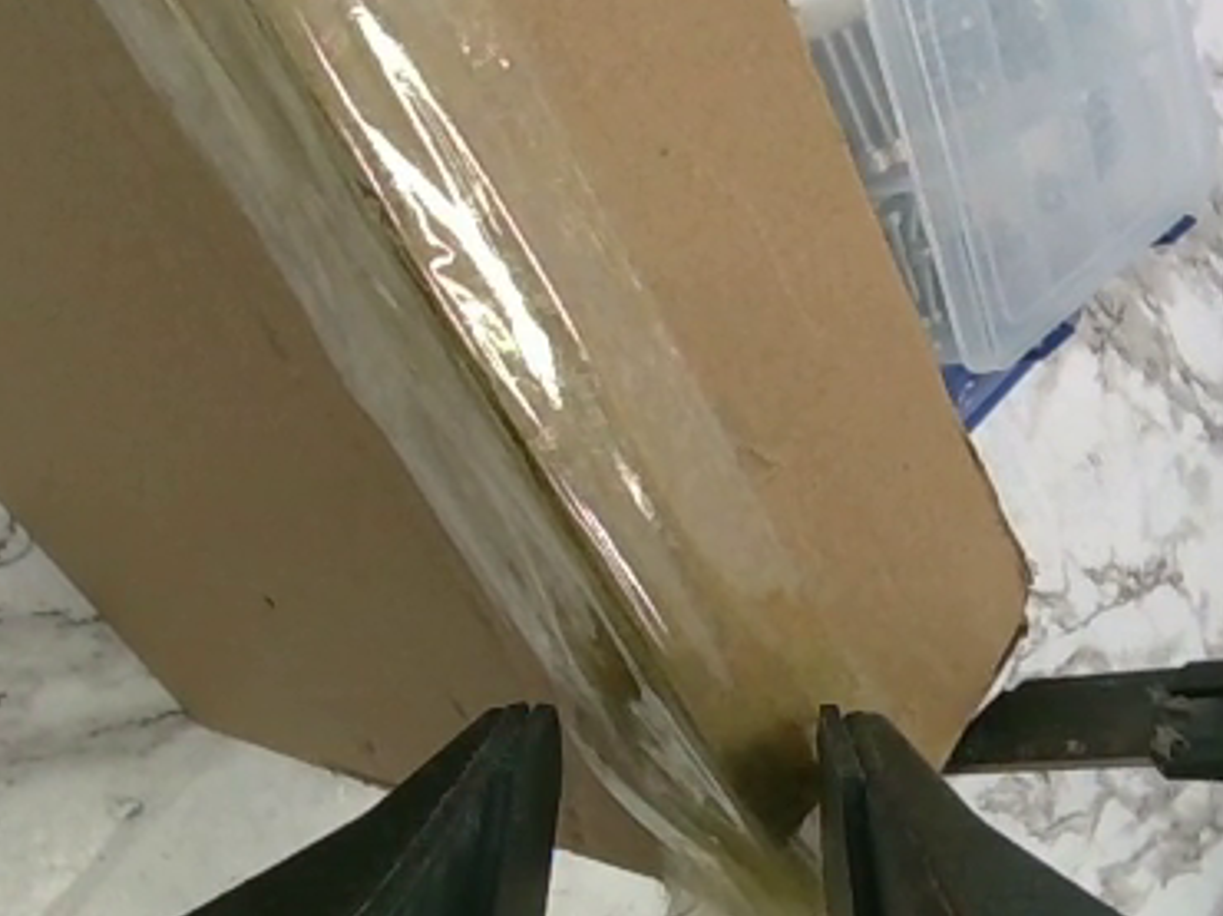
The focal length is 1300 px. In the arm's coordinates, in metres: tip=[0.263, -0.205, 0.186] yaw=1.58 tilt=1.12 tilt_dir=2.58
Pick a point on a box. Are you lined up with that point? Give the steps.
Box: pixel (1009, 64)
Where the gripper would land if lowered vertically: (686, 739)
Gap right in the picture ≈ 0.282 m
Gap up in the picture ≈ 0.186 m
Picture right, in the arm's axes = (cos(yaw), sin(yaw)) = (cos(1.58), sin(1.58)) = (-0.009, 1.000)
Picture up, in the arm's axes = (-sin(yaw), cos(yaw)) = (-1.000, -0.009)
Move = gap right × picture right + gap up × picture up = 0.282 × (-0.009, 1.000) + 0.186 × (-1.000, -0.009) = (-0.189, 0.280) m
Goal = tip + move = (0.263, -0.205) + (-0.189, 0.280) = (0.074, 0.075) m
Distance to move = √((-0.189)² + 0.280²) = 0.338 m
Lined up (within 0.02 m)? 0.338 ≥ 0.02, so no
